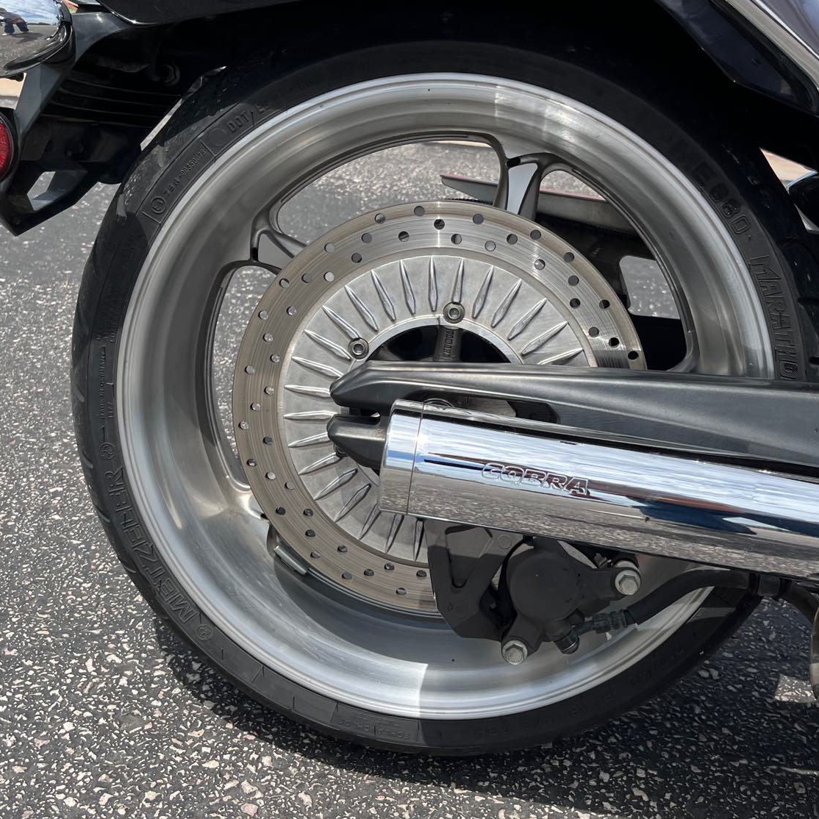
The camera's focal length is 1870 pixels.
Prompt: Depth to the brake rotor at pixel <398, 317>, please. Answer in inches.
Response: 57.1 in

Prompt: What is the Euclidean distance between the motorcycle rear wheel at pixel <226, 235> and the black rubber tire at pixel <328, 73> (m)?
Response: 0.160 m

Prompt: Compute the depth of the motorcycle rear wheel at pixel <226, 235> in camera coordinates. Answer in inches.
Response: 57.6 in

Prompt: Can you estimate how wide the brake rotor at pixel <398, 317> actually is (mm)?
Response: 308 mm

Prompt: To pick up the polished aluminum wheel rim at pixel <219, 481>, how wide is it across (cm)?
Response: 49.5 cm

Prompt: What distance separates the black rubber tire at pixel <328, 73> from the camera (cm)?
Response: 139.5 cm

